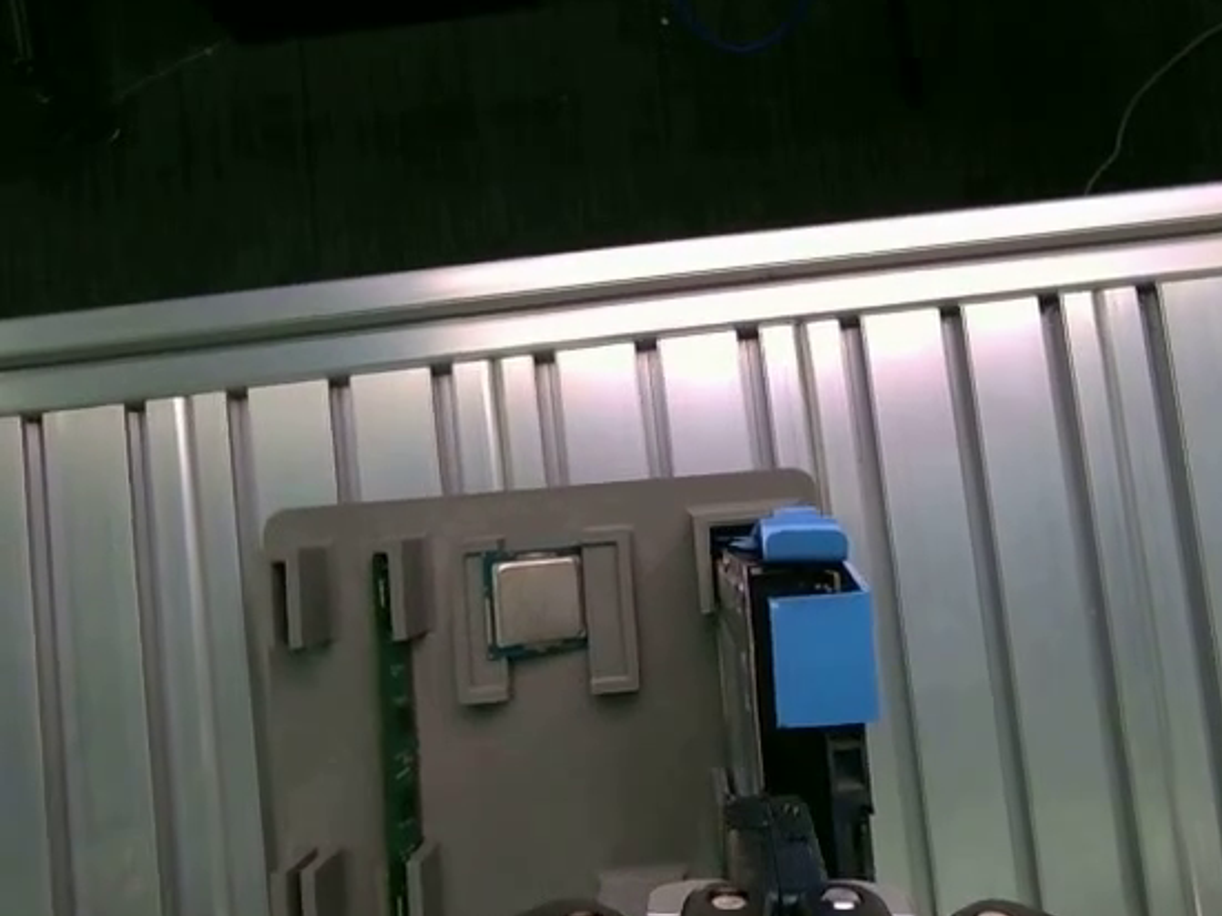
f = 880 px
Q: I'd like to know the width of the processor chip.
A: 3.1 centimetres
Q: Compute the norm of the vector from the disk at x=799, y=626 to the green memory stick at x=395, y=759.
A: 19.1 centimetres
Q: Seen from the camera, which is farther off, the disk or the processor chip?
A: the processor chip
